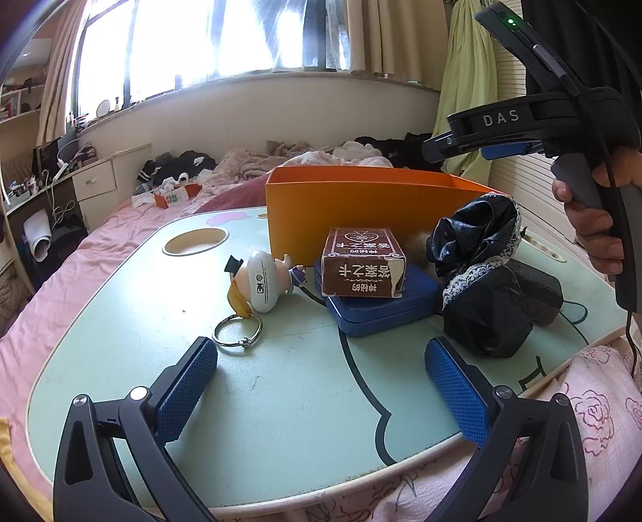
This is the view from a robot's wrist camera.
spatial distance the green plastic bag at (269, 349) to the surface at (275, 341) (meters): Can't see any green plastic bag.
brown card box (x, y): (363, 267)
line length the blue case at (381, 309) to the surface at (472, 404) (meters): 0.071
camera depth of the pale green desk at (120, 341) (meters): 0.123
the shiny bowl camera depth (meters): Not found.
small figurine in frame: Yes.
